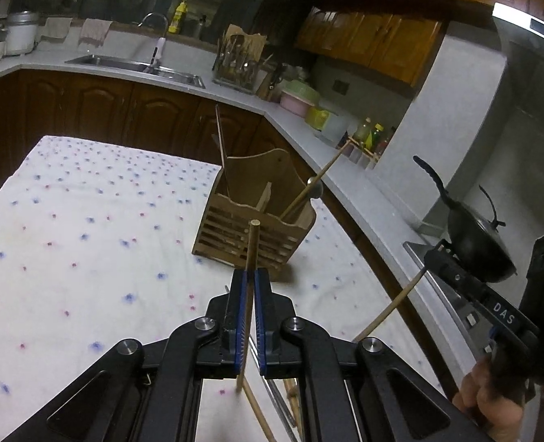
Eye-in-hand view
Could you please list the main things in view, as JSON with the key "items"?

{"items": ["table with a patterned white covering", "brown slatted holder", "long-handled utensils", "black robot grippers", "dark pan", "sink", "faucet", "countertop", "cabinets"]}

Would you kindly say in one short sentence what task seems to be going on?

Robot grippers seem to be sorting long-handled kitchen utensils into or out of a holder.

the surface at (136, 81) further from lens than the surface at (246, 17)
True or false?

false

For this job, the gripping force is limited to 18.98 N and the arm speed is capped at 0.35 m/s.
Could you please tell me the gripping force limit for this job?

18.98 N

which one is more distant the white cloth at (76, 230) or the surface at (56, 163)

the surface at (56, 163)

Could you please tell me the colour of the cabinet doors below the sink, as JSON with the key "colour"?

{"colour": "brown"}

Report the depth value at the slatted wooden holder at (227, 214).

approx. 13.2 inches

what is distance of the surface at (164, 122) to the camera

approx. 45.2 inches

